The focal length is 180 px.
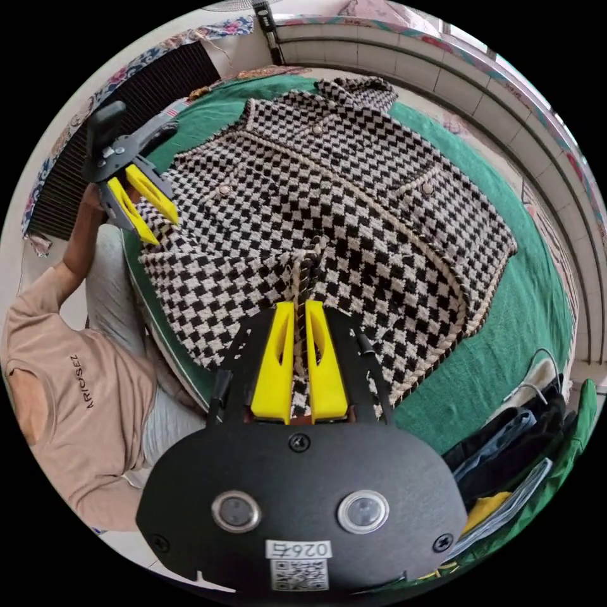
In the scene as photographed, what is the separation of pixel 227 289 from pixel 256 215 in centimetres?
14.2

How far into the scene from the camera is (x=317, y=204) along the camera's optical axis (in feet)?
0.82

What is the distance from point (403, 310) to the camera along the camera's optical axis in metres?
0.23

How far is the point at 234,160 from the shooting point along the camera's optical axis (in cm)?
29.0

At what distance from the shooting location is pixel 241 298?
24.6cm

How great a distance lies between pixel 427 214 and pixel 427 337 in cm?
19.7

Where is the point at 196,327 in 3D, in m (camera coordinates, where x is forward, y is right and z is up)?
(0.242, -0.166, -0.030)

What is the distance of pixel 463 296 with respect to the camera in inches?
7.50

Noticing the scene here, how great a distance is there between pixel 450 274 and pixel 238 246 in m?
0.33

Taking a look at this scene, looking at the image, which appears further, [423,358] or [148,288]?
[148,288]

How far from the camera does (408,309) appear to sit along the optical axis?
0.745 feet

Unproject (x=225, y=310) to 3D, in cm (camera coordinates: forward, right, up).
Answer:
(24.5, -11.8, -0.4)

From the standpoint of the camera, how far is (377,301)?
0.24 m

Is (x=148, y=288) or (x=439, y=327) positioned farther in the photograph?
(x=148, y=288)

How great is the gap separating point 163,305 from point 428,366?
42.9 centimetres

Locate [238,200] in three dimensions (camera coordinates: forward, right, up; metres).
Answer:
(0.289, -0.128, 0.203)

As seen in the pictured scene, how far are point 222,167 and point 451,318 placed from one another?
51.8 cm

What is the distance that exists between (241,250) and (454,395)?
1.472 feet

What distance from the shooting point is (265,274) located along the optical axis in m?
0.25

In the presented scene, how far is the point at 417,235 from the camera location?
0.22 m
